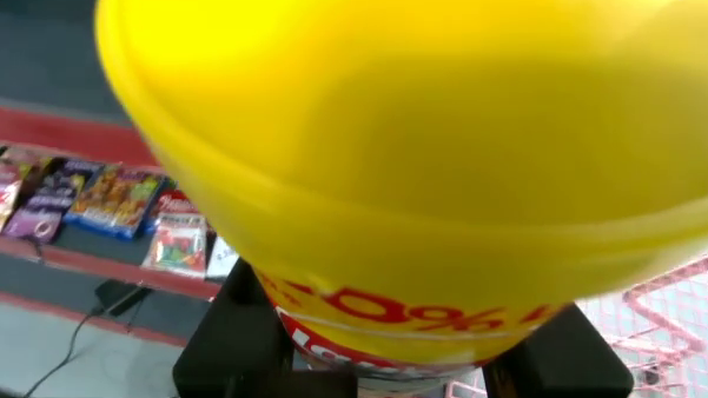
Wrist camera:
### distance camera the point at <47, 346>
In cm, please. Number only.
114.2

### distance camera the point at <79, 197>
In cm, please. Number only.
78.4

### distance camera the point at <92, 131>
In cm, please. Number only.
36.3

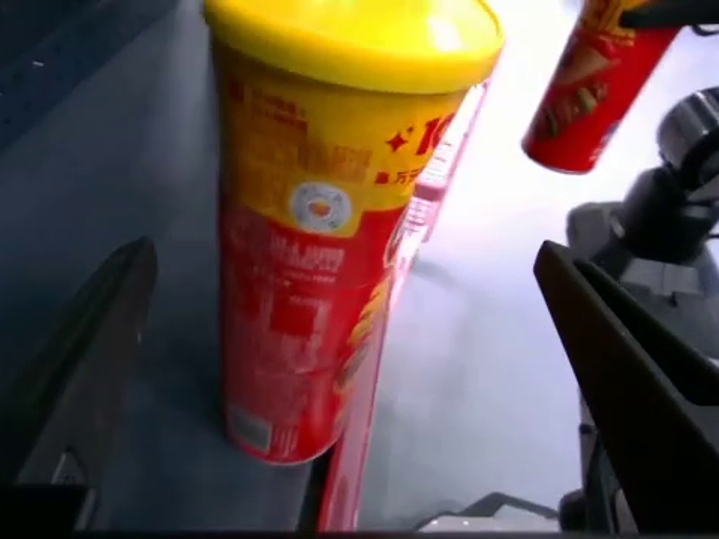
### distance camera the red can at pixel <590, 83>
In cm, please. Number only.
40.5

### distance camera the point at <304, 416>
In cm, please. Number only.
21.3

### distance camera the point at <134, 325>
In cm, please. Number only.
10.3

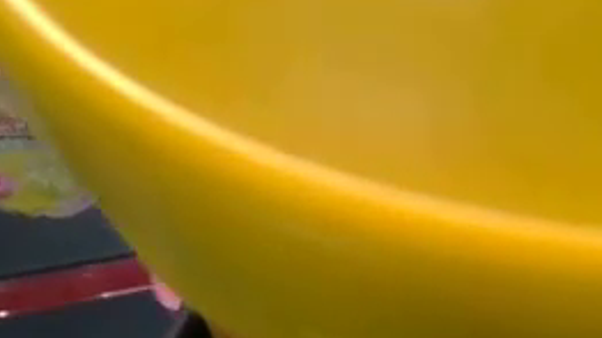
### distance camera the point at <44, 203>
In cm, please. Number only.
73.2

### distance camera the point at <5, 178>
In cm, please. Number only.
69.8

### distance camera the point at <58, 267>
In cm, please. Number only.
74.1

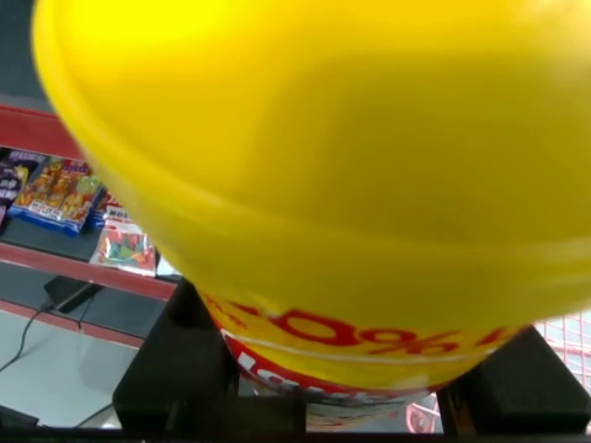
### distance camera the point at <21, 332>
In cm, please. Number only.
119.7

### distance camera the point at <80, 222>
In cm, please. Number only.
75.1

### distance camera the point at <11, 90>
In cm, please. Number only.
35.8

